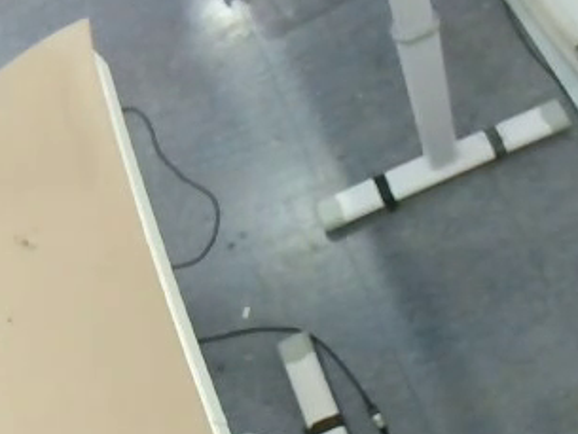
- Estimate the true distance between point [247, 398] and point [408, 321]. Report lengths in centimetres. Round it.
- The distance is about 31 cm.
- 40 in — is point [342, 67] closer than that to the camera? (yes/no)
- No.
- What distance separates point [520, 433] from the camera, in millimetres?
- Its depth is about 969 mm.
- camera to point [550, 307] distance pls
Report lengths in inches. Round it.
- Its depth is about 40 in.
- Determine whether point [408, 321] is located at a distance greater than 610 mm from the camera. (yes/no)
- Yes.
